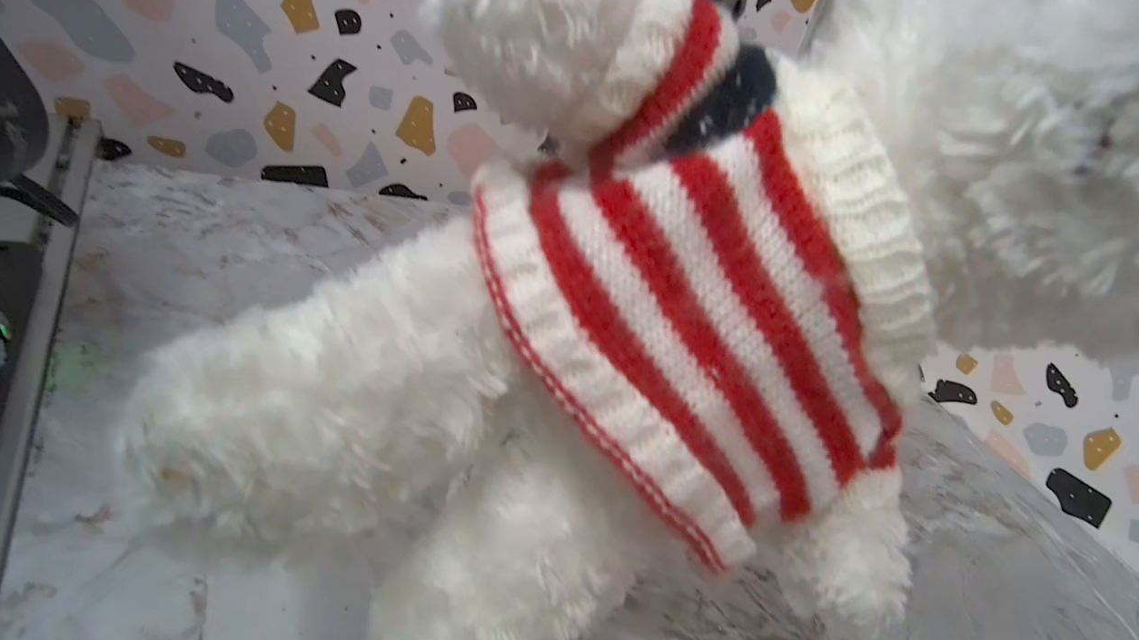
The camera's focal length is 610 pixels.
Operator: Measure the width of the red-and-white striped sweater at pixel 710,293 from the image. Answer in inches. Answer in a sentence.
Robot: The red-and-white striped sweater at pixel 710,293 has a width of 3.5 in.
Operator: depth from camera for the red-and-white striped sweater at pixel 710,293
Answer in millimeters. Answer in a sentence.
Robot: The red-and-white striped sweater at pixel 710,293 has a depth from the camera of 143 mm.
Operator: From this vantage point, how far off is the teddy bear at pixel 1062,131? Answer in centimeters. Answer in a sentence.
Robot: From the viewpoint of this photo, the teddy bear at pixel 1062,131 is 11.6 cm away.
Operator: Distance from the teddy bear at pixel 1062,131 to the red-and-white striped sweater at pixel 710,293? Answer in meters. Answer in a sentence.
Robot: Going straight from the red-and-white striped sweater at pixel 710,293 to the teddy bear at pixel 1062,131 covers 0.074 m.
